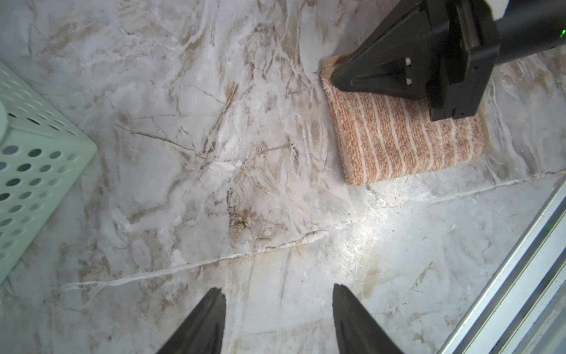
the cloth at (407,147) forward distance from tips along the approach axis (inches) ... 5.1
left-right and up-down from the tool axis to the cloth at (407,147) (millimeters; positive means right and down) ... (+127, -29)
